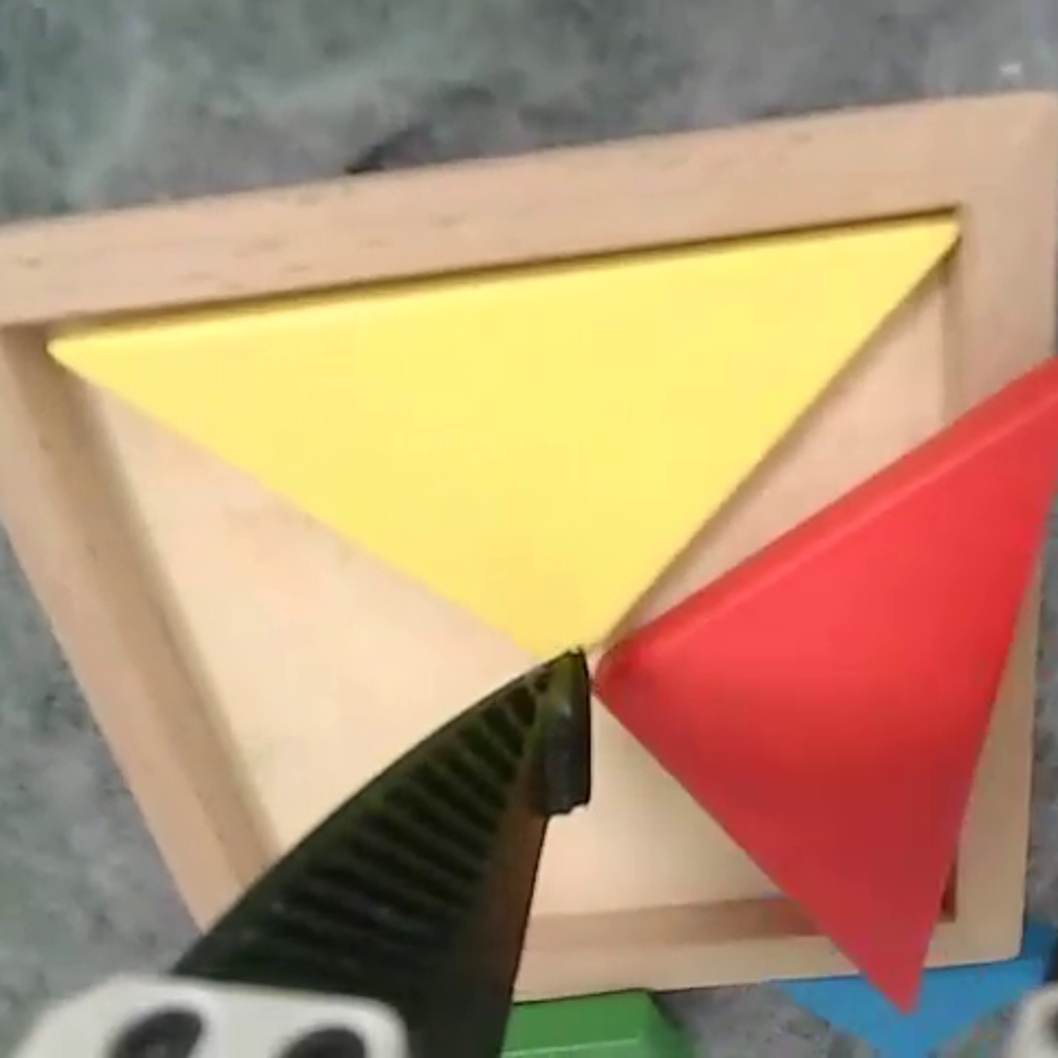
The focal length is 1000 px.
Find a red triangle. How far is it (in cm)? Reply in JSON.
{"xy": [814, 693], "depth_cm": 12.9}
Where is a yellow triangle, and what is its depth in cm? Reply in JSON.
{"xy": [525, 435], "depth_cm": 12.0}
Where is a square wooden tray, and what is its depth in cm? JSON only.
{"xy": [254, 662], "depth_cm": 14.2}
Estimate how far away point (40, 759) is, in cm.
15.1
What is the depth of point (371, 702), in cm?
14.6
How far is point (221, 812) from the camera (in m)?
0.15
